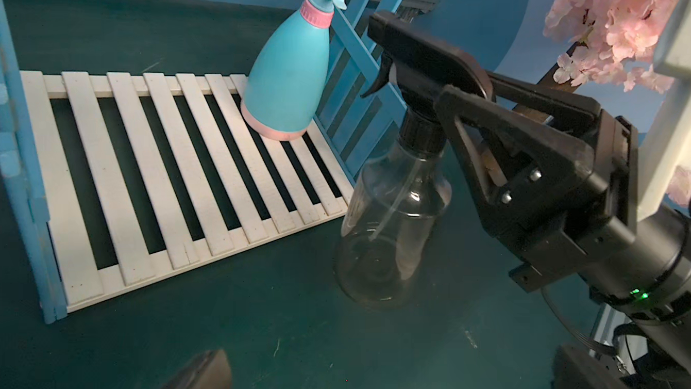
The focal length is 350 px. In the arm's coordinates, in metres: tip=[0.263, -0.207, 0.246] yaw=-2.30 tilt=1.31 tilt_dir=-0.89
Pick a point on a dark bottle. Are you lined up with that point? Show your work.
Dark bottle: at (392, 228)
Going straight down, the gripper lands: below the image
Offset right in the image ≈ 0.058 m
Offset up in the image ≈ 0.112 m
Image right, in the arm's axes = (cos(yaw), sin(yaw)) = (cos(-2.30), sin(-2.30)) = (-0.666, -0.746)
Image up, in the arm's axes = (-sin(yaw), cos(yaw)) = (0.746, -0.666)
Move = offset right × image right + offset up × image up = 0.058 × (-0.666, -0.746) + 0.112 × (0.746, -0.666) = (0.045, -0.118) m
Goal = tip + move = (0.263, -0.207) + (0.045, -0.118) = (0.308, -0.325) m
Distance to move = √(0.045² + (-0.118)²) = 0.126 m
Lined up (within 0.02 m)? 0.126 ≥ 0.02, so no
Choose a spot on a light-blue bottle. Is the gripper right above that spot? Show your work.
Light-blue bottle: at (286, 84)
Going straight down, the gripper lands: below the image
Offset right in the image ≈ -0.041 m
Offset up in the image ≈ 0.269 m
Image right, in the arm's axes = (cos(yaw), sin(yaw)) = (cos(-2.30), sin(-2.30)) = (-0.666, -0.746)
Image up, in the arm's axes = (-sin(yaw), cos(yaw)) = (0.746, -0.666)
Move = offset right × image right + offset up × image up = -0.041 × (-0.666, -0.746) + 0.269 × (0.746, -0.666) = (0.228, -0.149) m
Goal = tip + move = (0.263, -0.207) + (0.228, -0.149) = (0.491, -0.356) m
Distance to move = √(0.228² + (-0.149)²) = 0.272 m
Lined up (within 0.02 m)? 0.272 ≥ 0.02, so no
